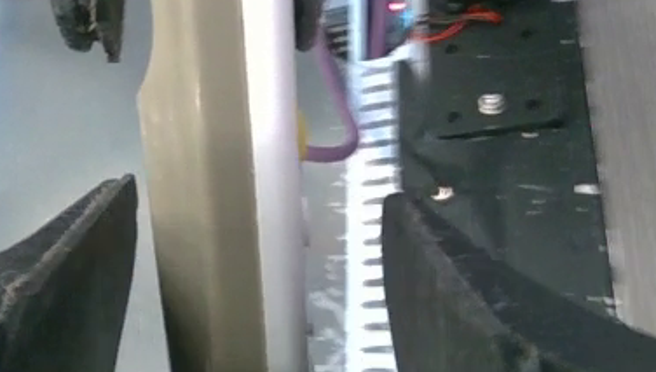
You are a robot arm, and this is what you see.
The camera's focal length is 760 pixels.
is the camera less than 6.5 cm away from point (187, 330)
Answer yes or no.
no
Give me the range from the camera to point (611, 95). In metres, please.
0.377 m
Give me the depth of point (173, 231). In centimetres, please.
10.7 cm
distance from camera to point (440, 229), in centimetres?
11.8 cm
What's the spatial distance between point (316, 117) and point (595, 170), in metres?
0.156 m
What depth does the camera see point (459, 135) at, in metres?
0.399 m
